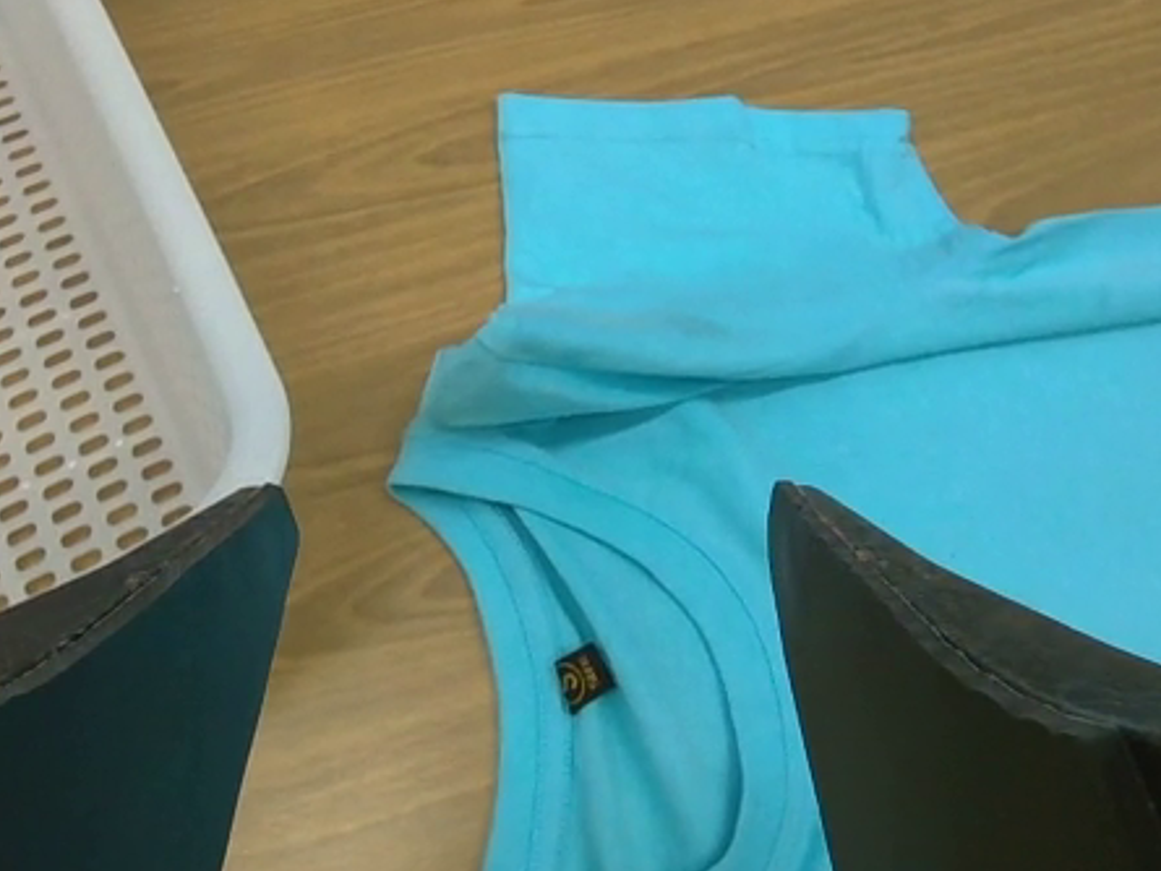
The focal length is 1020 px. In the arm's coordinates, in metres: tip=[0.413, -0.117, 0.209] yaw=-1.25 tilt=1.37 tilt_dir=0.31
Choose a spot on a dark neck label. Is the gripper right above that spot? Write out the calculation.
Dark neck label: pixel (577, 674)
Spot straight below the gripper: (547, 729)
Error right in the image ≈ 0.009 m
Error up in the image ≈ 0.016 m
Image right, in the arm's axes = (cos(yaw), sin(yaw)) = (cos(-1.25), sin(-1.25)) = (0.315, -0.949)
Image up, in the arm's axes = (-sin(yaw), cos(yaw)) = (0.949, 0.315)
Move = error right * image right + error up * image up = 0.009 * (0.315, -0.949) + 0.016 * (0.949, 0.315) = (0.018, -0.004) m
New position = tip + move = (0.413, -0.117) + (0.018, -0.004) = (0.431, -0.121) m
Distance to move = sqrt(0.018^2 + (-0.004)^2) = 0.018 m
Lined up (within 0.02 m)? 0.018 < 0.02, so yes
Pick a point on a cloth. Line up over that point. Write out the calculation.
Cloth: pixel (1084, 382)
Spot straight below the gripper: (547, 729)
Error right in the image ≈ 0.193 m
Error up in the image ≈ 0.118 m
Image right, in the arm's axes = (cos(yaw), sin(yaw)) = (cos(-1.25), sin(-1.25)) = (0.315, -0.949)
Image up, in the arm's axes = (-sin(yaw), cos(yaw)) = (0.949, 0.315)
Move = error right * image right + error up * image up = 0.193 * (0.315, -0.949) + 0.118 * (0.949, 0.315) = (0.173, -0.146) m
New position = tip + move = (0.413, -0.117) + (0.173, -0.146) = (0.586, -0.263) m
Distance to move = sqrt(0.173^2 + (-0.146)^2) = 0.226 m
Already lined up (within 0.02 m)? 0.226 >= 0.02, so no
